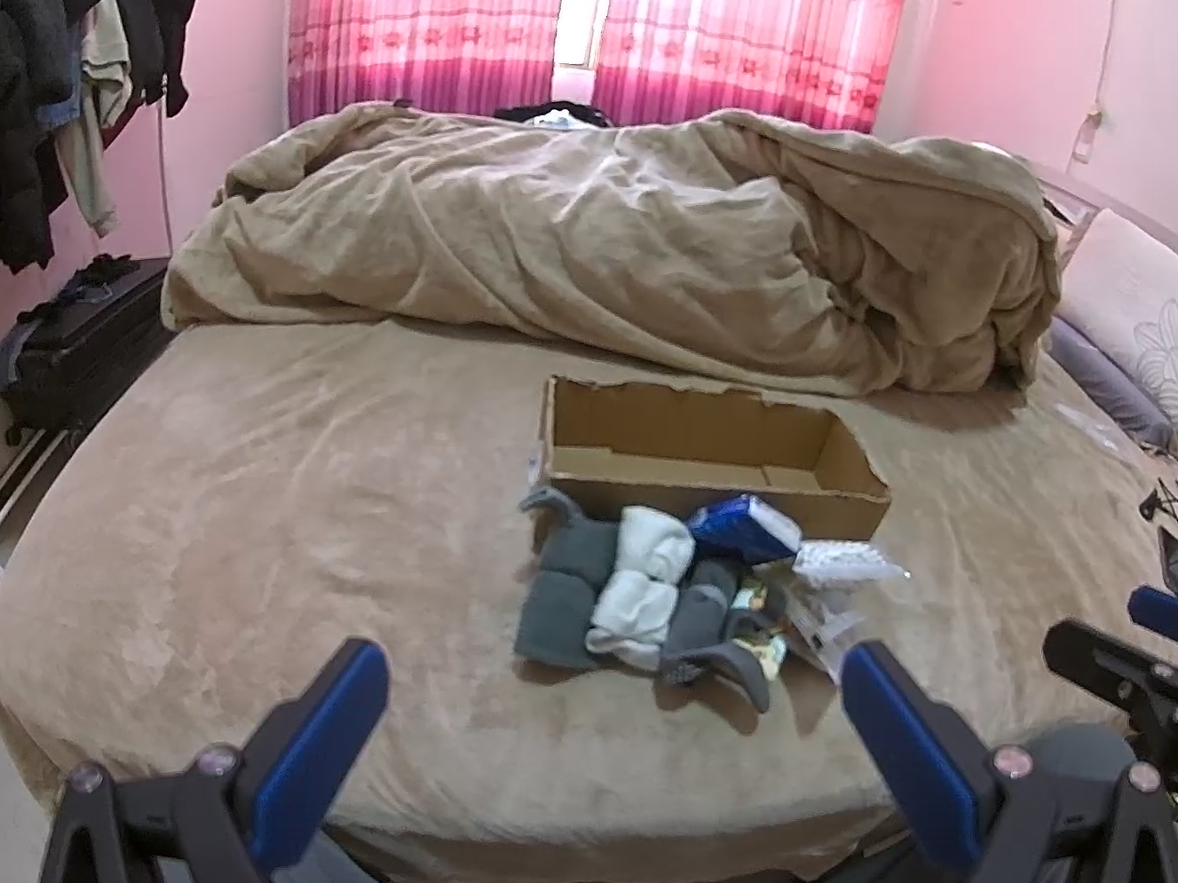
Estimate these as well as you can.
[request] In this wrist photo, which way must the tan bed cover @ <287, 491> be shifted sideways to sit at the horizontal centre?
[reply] right
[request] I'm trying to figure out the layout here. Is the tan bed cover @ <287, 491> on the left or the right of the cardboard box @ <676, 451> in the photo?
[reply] left
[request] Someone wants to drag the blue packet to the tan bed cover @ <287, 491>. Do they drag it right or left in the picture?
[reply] left
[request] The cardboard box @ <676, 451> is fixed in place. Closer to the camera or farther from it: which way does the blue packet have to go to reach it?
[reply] farther
